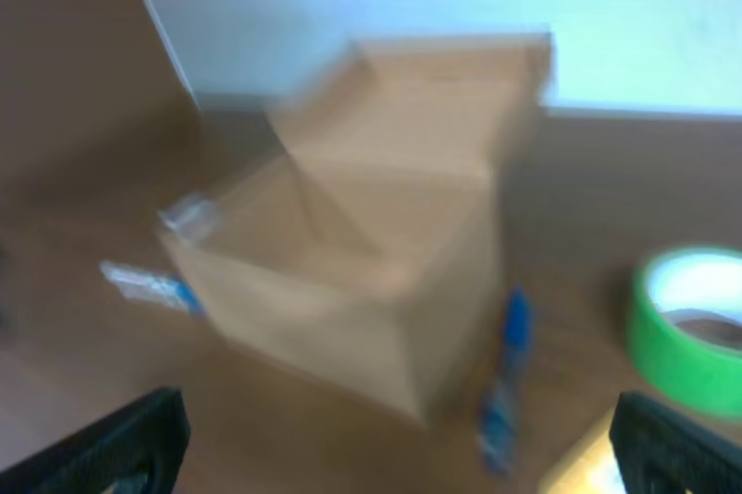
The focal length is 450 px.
Question: For alignment with the cardboard box seen at <340, 266>, what lateral step should the arm take? A rough figure will do.
Answer: 6 cm left

Question: Forward distance along the gripper's pointing direction, fingertips to the cardboard box seen at <340, 266>? A rough figure will do.
Answer: 29 cm

